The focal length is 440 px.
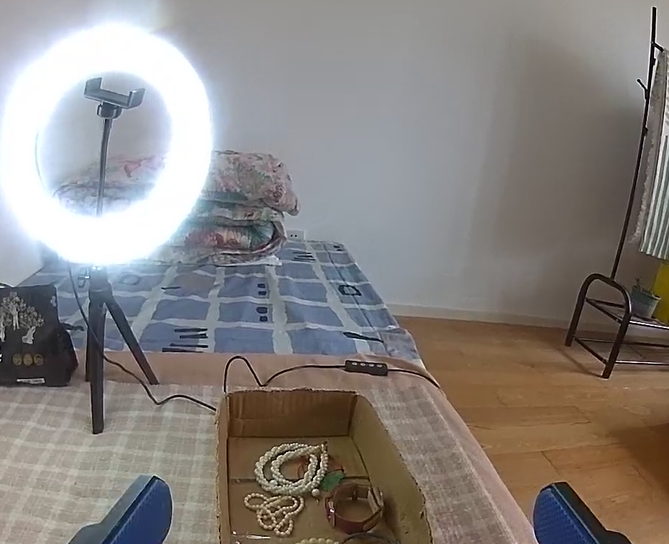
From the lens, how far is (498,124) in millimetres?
1750

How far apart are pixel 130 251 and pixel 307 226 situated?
1310 millimetres

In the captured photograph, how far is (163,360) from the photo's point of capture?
25.65 inches

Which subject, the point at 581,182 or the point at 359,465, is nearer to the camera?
the point at 359,465

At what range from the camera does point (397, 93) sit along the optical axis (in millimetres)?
1669

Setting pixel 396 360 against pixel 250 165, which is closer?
pixel 396 360

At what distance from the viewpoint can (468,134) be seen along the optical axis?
174.8 centimetres

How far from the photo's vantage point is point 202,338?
782 millimetres

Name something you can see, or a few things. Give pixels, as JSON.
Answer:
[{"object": "coiled cream bead necklace", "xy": [289, 464]}, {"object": "lit ring light", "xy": [103, 145]}, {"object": "reddish-brown bangle", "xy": [354, 509]}, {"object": "smaller bead strand", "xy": [273, 509]}]

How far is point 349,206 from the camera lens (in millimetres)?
1776

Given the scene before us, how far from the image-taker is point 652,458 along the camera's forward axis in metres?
1.002

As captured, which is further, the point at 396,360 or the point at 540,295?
the point at 540,295

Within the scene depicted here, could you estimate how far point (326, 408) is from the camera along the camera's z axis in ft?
1.660

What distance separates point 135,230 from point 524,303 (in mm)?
1934

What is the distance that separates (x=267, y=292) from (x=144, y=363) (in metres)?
0.520

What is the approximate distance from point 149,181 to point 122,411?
0.798m

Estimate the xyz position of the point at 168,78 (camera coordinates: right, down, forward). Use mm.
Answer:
(-173, -211, 411)

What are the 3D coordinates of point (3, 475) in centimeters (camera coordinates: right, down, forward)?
(-37.5, 20.4, 34.6)
